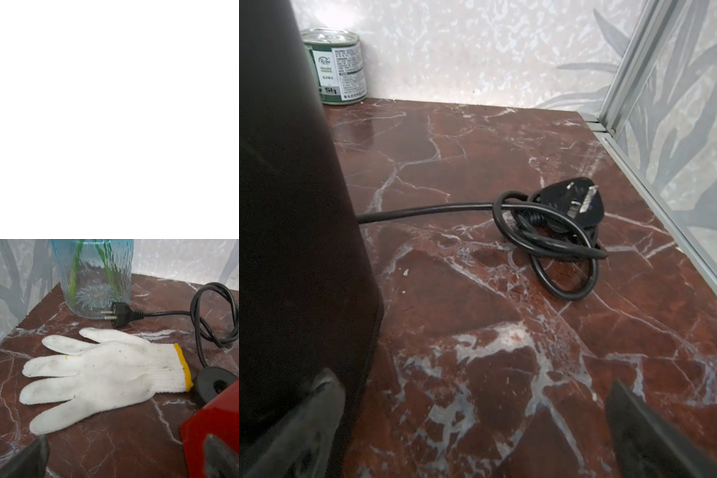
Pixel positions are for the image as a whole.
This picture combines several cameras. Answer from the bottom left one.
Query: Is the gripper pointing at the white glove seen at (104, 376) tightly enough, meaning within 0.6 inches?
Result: no
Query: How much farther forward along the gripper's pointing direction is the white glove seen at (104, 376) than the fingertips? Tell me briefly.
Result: Roughly 4.0 inches.
